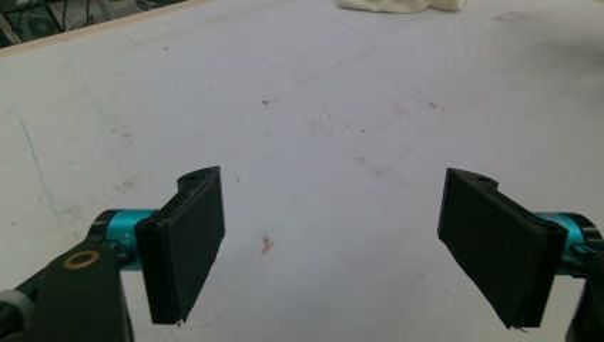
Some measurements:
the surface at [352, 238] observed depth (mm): 183
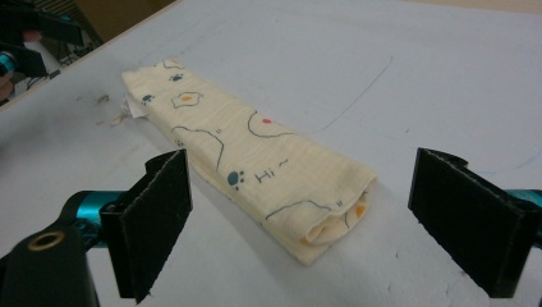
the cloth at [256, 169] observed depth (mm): 198
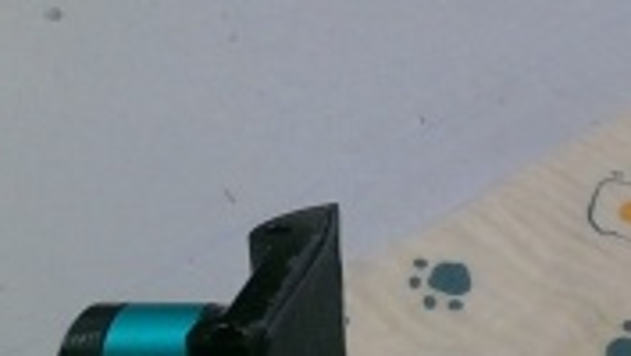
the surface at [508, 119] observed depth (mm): 246
